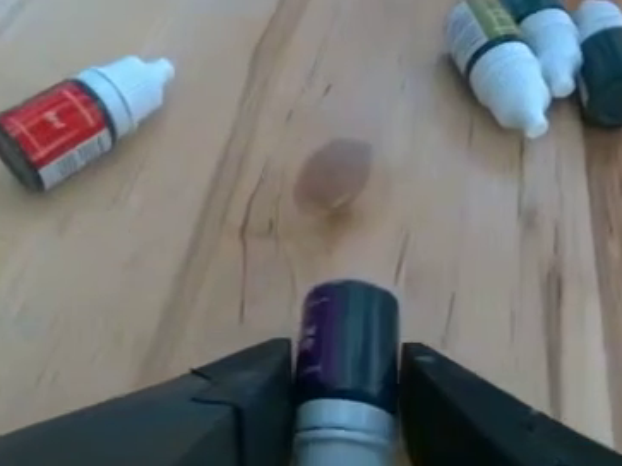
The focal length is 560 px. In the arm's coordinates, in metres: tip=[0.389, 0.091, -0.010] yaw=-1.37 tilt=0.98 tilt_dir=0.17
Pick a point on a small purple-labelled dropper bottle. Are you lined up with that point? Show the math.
Small purple-labelled dropper bottle: pixel (345, 370)
Where the gripper would land if lowered vertically: (355, 364)
Error right in the image ~ -0.004 m
Error up in the image ~ -0.008 m
Image right, in the arm's axes = (cos(yaw), sin(yaw)) = (cos(-1.37), sin(-1.37)) = (0.199, -0.980)
Image up, in the arm's axes = (-sin(yaw), cos(yaw)) = (0.980, 0.199)
Move = error right * image right + error up * image up = -0.004 * (0.199, -0.980) + (-0.008) * (0.980, 0.199) = (-0.009, 0.002) m
Goal = tip + move = (0.389, 0.091) + (-0.009, 0.002) = (0.380, 0.093) m
Length of the move = sqrt((-0.009)**2 + 0.002**2) = 0.009 m
Lined up (within 0.02 m)? 0.009 < 0.02, so yes
